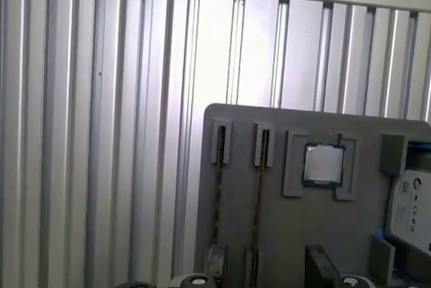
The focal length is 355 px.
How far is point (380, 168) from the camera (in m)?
0.31
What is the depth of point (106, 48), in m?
0.30
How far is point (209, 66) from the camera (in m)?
0.31
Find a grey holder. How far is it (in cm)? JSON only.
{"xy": [361, 133], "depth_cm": 31.3}
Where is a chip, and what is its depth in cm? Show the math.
Position in the image: (323, 165)
Edge pixels: (321, 183), (325, 144)
Span in the image = √((325 − 321)² + (183 − 144)²) = 39 px
True span ≈ 3.4 cm
Distance = focal length × true span / span in the image = 355 × 3.4 / 39 = 30.9 cm
